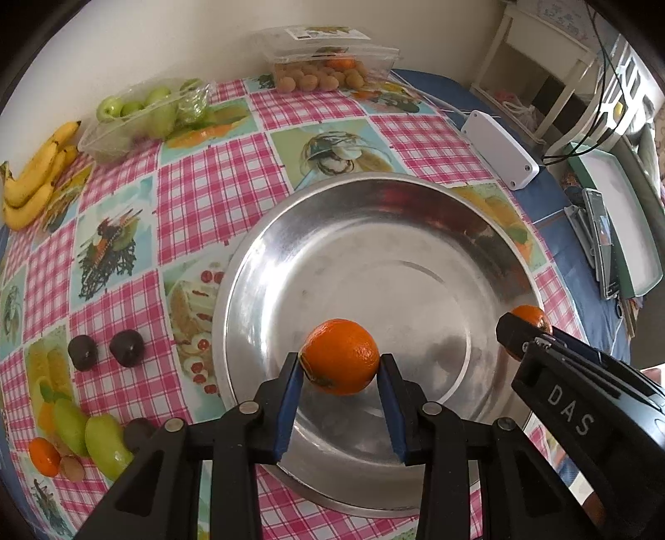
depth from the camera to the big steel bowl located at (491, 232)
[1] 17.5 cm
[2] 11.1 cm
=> 1
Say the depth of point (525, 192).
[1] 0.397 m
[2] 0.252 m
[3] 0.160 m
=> 2
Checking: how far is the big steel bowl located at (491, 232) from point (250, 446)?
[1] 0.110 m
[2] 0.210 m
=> 2
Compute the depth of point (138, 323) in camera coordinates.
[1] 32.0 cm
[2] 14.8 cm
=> 2
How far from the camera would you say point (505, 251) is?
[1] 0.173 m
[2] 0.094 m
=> 1
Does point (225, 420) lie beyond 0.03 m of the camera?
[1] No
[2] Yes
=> 2
